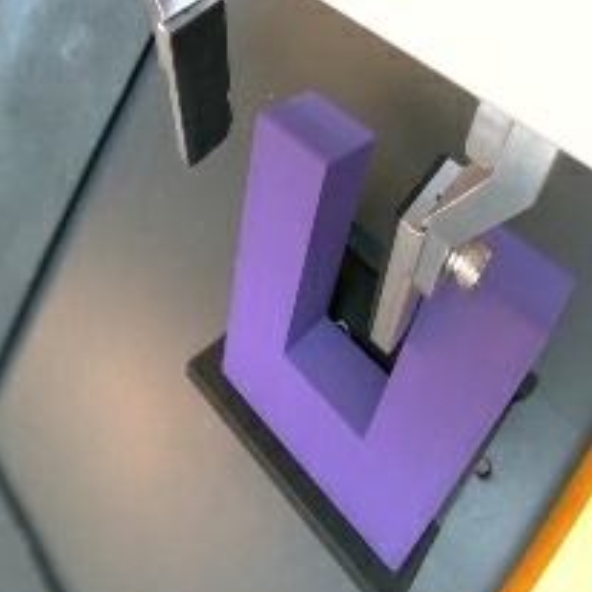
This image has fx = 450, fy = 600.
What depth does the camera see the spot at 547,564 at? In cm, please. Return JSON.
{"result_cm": 15.6}
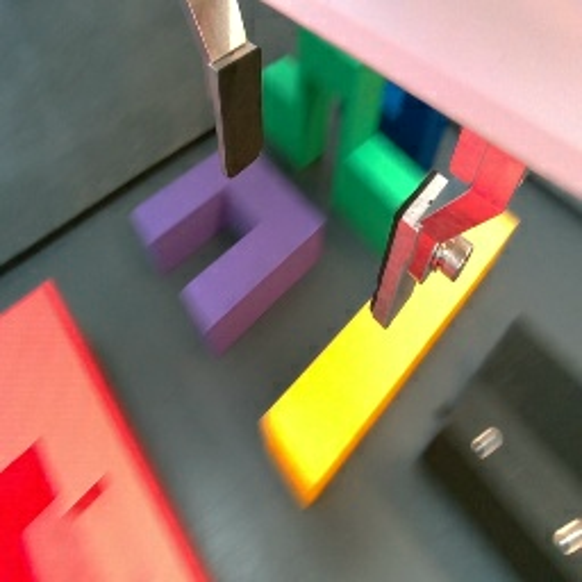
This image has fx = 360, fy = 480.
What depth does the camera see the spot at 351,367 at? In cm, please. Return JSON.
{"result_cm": 19.9}
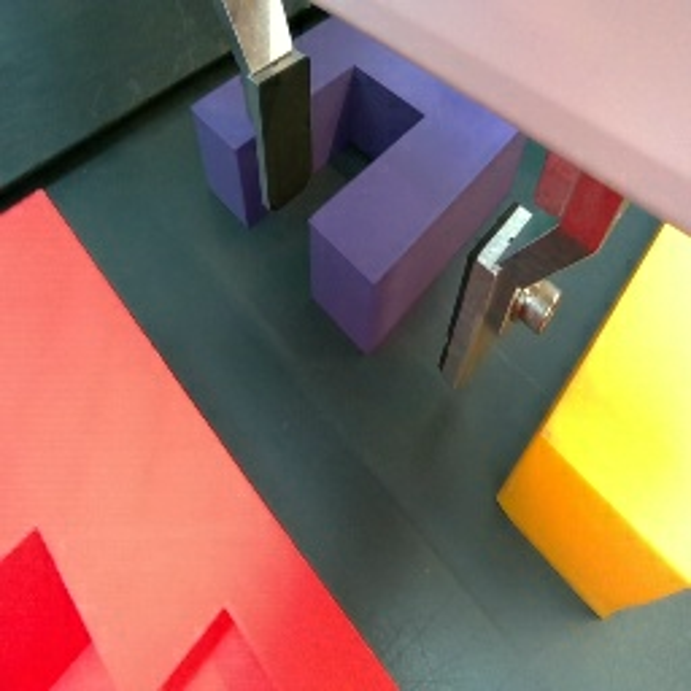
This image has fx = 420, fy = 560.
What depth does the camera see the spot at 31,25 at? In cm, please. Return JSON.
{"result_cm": 18.1}
